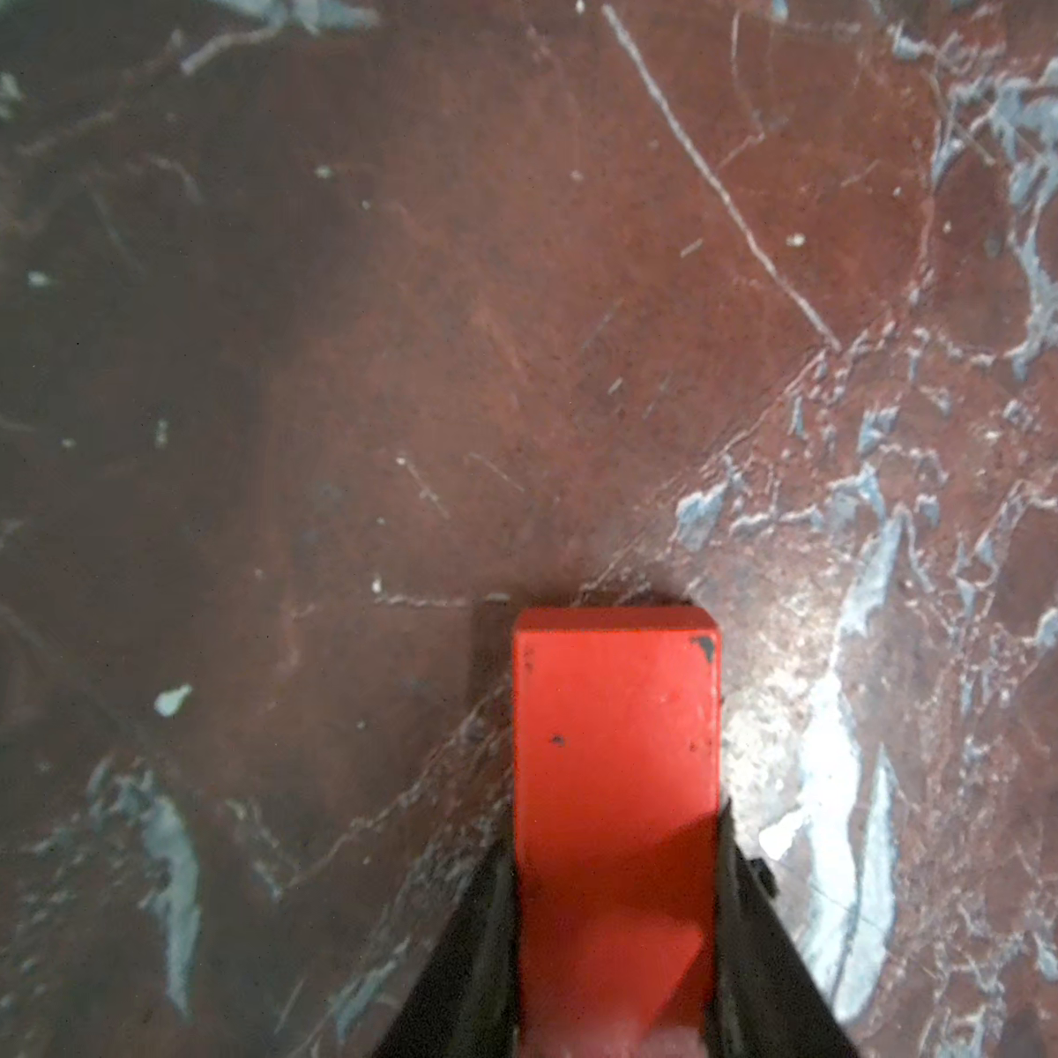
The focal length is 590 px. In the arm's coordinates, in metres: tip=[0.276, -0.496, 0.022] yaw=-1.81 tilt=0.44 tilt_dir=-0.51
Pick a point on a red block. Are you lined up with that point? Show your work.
Red block: pixel (614, 778)
Where the gripper would land: (612, 861)
Error right in the picture ≈ -0.001 m
Error up in the picture ≈ 0.018 m
Picture right, in the arm's axes = (cos(yaw), sin(yaw)) = (cos(-1.81), sin(-1.81)) = (-0.237, -0.972)
Picture up, in the arm's axes = (-sin(yaw), cos(yaw)) = (0.972, -0.237)
Move = error right × picture right + error up × picture up = -0.001 × (-0.237, -0.972) + 0.018 × (0.972, -0.237) = (0.018, -0.003) m
Goal = tip + move = (0.276, -0.496) + (0.018, -0.003) = (0.294, -0.499) m
Distance to move = √(0.018² + (-0.003)²) = 0.018 m
Lined up (within 0.02 m)? 0.018 < 0.02, so yes
